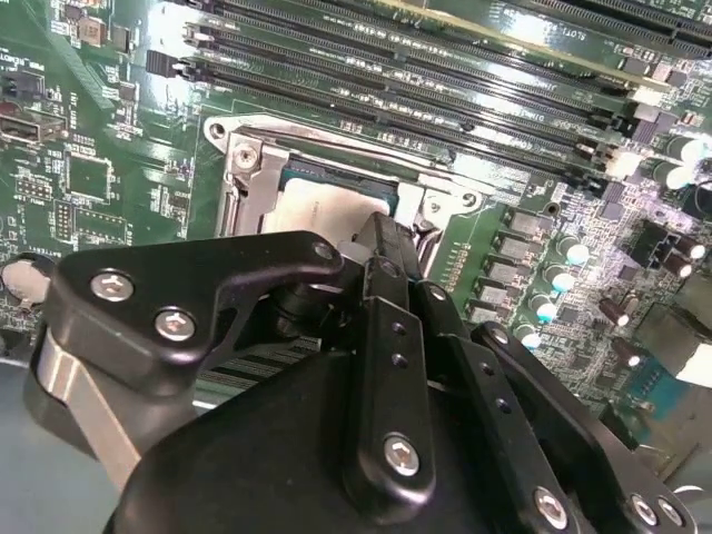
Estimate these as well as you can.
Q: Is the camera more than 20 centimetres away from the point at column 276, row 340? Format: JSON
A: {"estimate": false}
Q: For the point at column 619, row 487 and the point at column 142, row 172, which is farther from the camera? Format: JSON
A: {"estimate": "point at column 142, row 172"}
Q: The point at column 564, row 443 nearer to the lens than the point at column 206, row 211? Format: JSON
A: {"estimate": true}
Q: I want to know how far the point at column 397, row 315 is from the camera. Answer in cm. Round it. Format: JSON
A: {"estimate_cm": 10}
